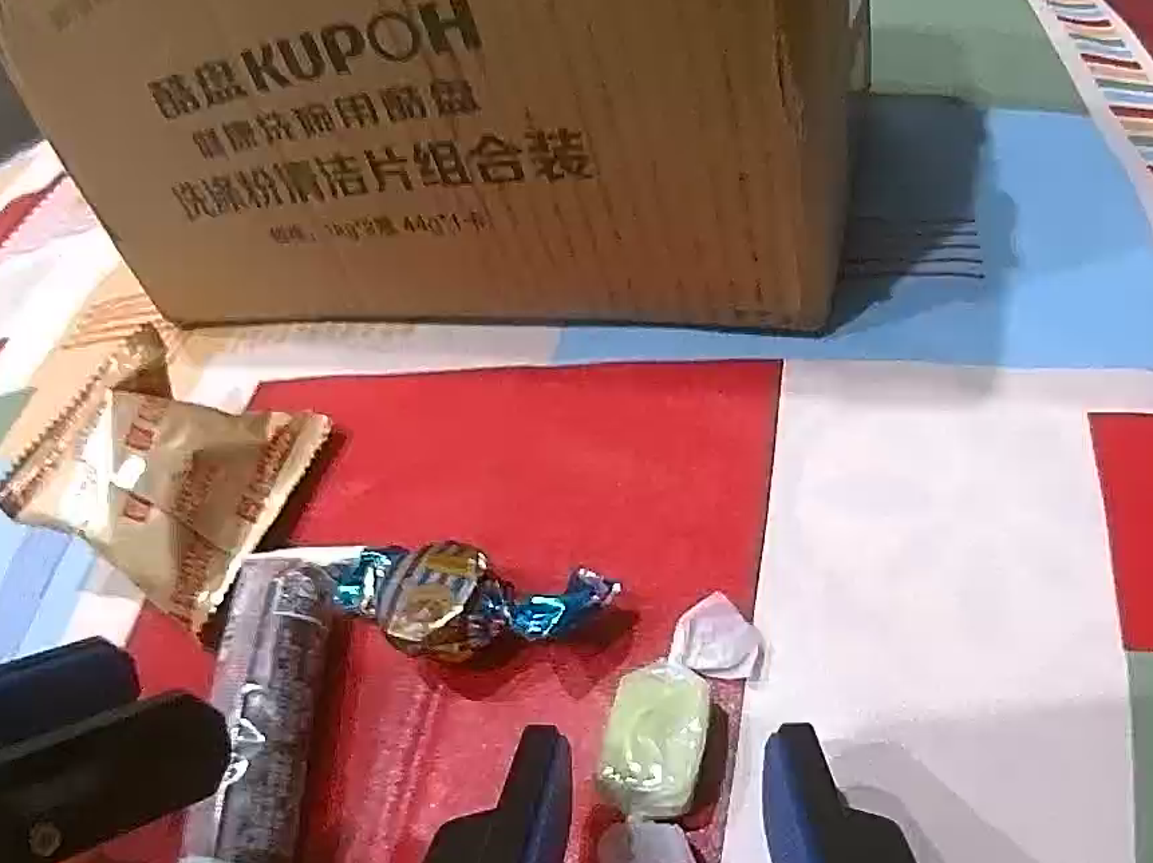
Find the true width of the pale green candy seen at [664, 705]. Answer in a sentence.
The breadth of the pale green candy seen at [664, 705] is about 0.7 in.
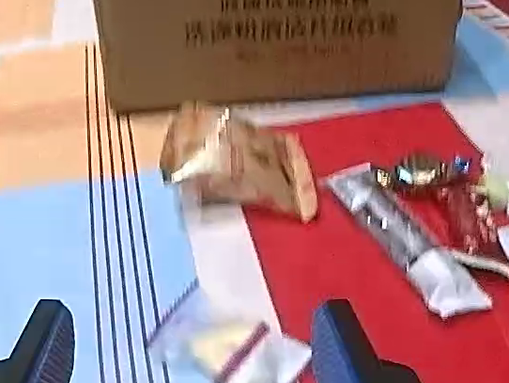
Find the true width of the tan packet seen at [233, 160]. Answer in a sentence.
The breadth of the tan packet seen at [233, 160] is about 1.6 in.
